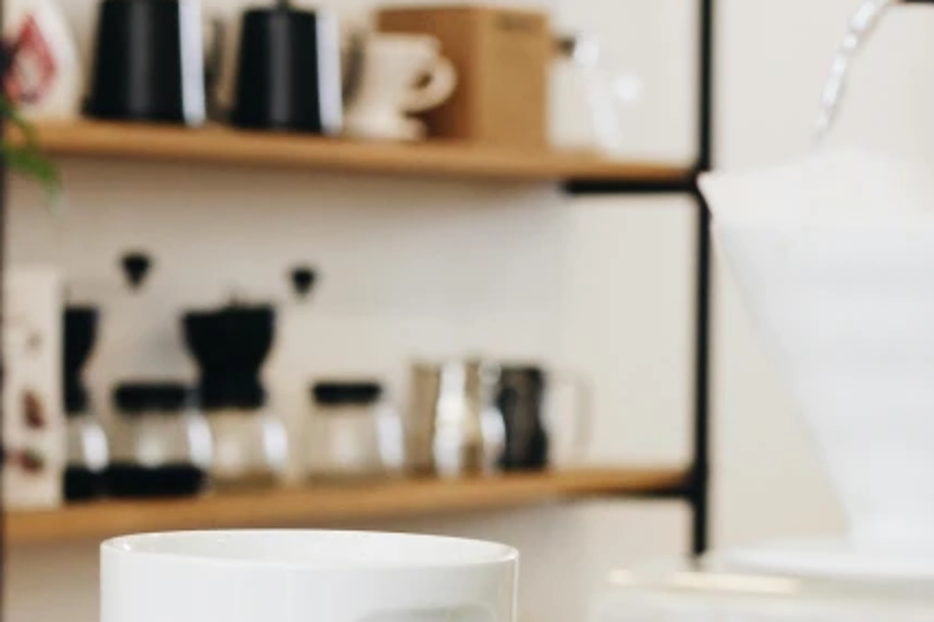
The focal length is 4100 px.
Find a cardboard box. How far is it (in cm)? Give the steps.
Location: (486, 70)
Edges: (432, 5), (545, 144)
Span in pixels = √((545 - 432)² + (144 - 5)²) = 179 px
Real span ≈ 17.0 cm
Depth = focal length · real span / span in pixels = 4100 · 17.0 / 179 = 389.4 cm
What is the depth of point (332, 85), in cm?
360.9
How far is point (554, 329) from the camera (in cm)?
448.6
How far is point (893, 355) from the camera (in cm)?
123.5
